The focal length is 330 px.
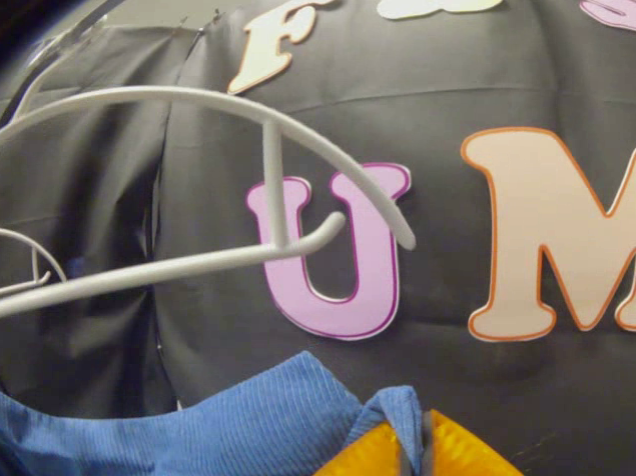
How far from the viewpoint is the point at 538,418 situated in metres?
0.304

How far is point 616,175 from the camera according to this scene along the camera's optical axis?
0.265 meters

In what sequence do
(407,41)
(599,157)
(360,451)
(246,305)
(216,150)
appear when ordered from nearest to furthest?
(360,451) < (599,157) < (407,41) < (246,305) < (216,150)

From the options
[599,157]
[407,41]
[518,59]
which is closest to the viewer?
[599,157]

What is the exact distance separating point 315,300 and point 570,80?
21.44 inches

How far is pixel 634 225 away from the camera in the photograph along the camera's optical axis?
25.0cm

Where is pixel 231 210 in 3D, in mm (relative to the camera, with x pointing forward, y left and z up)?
(617, 172, 64)

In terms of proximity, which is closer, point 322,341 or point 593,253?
point 593,253

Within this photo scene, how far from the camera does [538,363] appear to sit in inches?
12.42

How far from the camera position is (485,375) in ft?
1.160

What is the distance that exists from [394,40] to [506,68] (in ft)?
0.667

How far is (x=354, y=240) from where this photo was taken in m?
0.459

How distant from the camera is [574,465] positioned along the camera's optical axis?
0.837 feet

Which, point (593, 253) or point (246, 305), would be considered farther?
point (246, 305)

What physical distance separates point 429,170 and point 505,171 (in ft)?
0.330

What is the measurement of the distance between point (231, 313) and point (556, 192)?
1.920ft

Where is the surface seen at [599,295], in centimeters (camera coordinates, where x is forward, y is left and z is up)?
(27.5, -33.9, -7.0)

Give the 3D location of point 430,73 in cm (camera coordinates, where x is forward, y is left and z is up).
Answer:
(40.8, -14.3, 29.1)

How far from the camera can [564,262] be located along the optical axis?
0.989 feet

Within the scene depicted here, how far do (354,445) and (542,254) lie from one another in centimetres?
34.7

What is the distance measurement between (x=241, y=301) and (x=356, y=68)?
1.652 feet

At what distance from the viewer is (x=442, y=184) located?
0.392 m

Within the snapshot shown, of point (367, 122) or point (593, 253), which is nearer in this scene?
point (593, 253)
